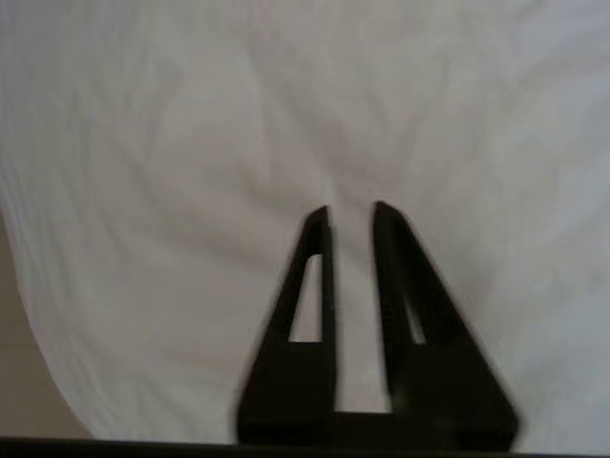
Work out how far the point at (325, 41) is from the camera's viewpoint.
209 millimeters.
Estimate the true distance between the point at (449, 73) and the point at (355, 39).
50 millimeters.
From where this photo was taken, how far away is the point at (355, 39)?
208 millimeters.
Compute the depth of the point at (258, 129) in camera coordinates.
212 millimeters.
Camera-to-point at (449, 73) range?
209 millimeters.
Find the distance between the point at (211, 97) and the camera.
214 millimeters.
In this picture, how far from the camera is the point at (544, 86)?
211 millimeters.
